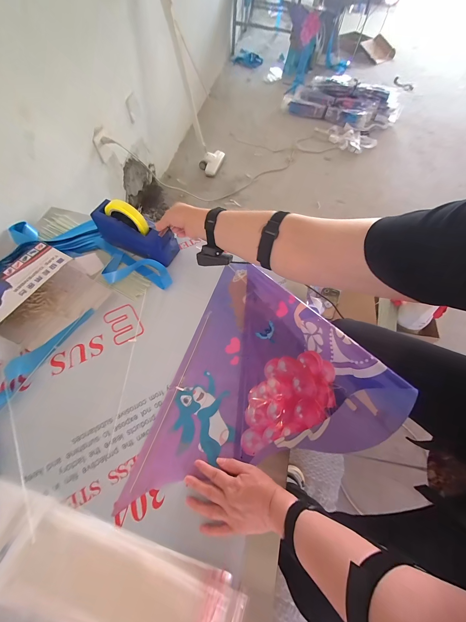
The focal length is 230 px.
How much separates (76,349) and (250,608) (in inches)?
31.40

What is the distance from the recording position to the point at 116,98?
0.953 m

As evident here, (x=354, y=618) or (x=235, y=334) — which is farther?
(x=235, y=334)

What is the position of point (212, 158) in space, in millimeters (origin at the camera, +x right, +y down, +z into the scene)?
(-124, -932, 1429)

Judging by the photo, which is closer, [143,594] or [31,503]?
[143,594]

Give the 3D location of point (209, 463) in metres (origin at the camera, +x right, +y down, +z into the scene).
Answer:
(-0.042, 0.278, 0.425)

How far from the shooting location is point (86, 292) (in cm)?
57.6

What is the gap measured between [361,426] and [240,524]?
28.5cm

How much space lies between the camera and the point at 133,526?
38.1 cm

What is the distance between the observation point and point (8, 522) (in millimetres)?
368

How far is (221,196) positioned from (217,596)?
158.1 cm

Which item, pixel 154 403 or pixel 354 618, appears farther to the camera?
pixel 154 403

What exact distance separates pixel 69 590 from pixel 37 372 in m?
0.355

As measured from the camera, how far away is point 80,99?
33.49 inches

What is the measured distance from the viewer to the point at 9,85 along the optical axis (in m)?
0.561

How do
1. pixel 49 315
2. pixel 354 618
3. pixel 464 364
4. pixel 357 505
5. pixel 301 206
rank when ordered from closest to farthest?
pixel 354 618 < pixel 464 364 < pixel 49 315 < pixel 357 505 < pixel 301 206

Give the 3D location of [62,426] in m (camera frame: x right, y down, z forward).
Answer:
(-0.326, 0.220, 0.447)

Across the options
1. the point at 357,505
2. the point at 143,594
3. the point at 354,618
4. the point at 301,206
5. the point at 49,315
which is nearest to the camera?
the point at 354,618

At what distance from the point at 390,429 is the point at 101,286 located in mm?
714

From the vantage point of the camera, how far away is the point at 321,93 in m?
1.709

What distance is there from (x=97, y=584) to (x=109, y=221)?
26.25 inches

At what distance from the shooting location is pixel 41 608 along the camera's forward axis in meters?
0.326

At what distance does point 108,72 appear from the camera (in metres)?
0.898
